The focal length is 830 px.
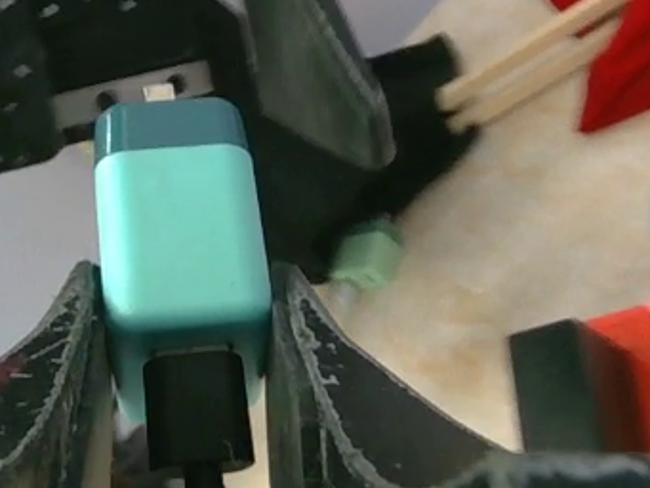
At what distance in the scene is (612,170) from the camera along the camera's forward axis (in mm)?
548

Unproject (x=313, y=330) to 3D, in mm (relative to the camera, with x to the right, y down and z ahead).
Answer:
(-2, 12, 116)

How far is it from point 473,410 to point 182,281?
40.9cm

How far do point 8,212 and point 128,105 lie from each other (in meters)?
0.726

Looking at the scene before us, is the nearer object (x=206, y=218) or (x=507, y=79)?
(x=206, y=218)

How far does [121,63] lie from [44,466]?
0.547 feet

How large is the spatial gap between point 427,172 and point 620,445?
1.202 feet

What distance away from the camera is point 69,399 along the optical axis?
0.091 m

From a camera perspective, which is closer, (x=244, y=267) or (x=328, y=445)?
(x=328, y=445)

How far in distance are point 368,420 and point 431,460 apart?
1.3 centimetres

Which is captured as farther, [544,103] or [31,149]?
[544,103]

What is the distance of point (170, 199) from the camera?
0.429 ft

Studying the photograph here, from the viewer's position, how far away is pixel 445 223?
62.5 cm

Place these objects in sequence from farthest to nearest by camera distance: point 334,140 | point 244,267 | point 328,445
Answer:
point 334,140
point 244,267
point 328,445

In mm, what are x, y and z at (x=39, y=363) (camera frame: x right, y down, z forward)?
(-35, 15, 99)

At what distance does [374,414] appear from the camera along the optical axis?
0.090 meters

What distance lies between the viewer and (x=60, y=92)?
0.216m

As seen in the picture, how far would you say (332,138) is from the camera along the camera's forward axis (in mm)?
175

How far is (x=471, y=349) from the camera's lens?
0.536 m

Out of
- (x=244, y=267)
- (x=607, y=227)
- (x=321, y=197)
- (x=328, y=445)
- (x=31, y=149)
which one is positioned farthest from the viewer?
(x=321, y=197)

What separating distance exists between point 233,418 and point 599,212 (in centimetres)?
45.6

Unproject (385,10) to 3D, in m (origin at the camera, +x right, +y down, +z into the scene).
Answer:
(0.063, -0.248, 0.870)

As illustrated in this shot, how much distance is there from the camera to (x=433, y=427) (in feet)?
0.287
